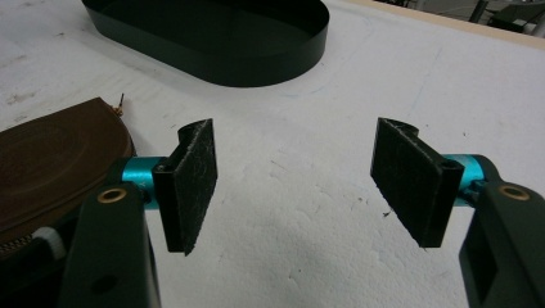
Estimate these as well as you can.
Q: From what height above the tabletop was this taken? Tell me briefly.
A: The camera is at 5.8 inches.
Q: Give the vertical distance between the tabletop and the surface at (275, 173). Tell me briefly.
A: It's 0.0 inches up.
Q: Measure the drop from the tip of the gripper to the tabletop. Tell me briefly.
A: The drop is 2.3 inches.
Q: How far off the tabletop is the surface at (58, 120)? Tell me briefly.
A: It's 1.0 inches up.
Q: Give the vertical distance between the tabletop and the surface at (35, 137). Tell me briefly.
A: It's 1.0 inches up.
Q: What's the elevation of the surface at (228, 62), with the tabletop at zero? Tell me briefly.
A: Its height is 0.9 inches.
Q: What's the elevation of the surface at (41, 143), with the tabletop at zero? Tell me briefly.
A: Its height is 1.0 inches.
